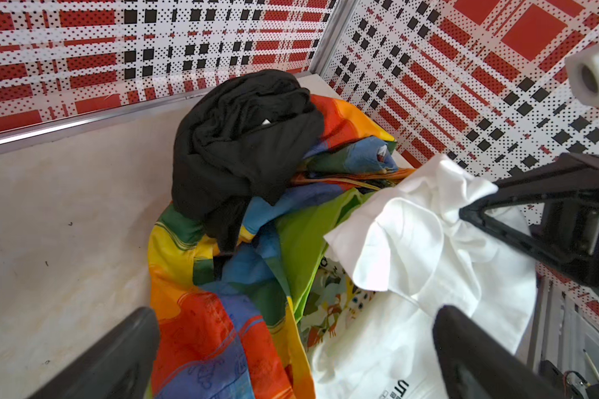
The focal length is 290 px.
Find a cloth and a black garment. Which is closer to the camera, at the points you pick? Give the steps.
Cloth: pixel (405, 246), depth ≈ 20.0 cm
Black garment: pixel (236, 155), depth ≈ 31.5 cm
Compare the depths: 20.0 < 31.5
Closer: cloth
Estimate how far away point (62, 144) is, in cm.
41.4
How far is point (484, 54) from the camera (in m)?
0.587
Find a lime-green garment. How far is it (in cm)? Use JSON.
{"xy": [302, 227], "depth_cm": 32.2}
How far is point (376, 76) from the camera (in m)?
0.758
